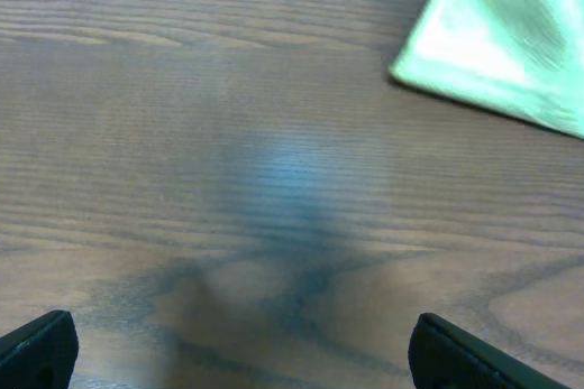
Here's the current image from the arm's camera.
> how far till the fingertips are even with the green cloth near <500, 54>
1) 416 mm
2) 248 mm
2)
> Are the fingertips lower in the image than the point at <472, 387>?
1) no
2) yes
1)
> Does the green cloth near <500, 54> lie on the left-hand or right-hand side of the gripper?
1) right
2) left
1)
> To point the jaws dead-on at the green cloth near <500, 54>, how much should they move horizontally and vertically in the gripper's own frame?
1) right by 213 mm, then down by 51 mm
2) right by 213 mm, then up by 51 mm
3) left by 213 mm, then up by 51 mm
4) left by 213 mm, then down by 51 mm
2)
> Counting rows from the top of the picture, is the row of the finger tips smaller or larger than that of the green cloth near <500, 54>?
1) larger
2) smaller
1)
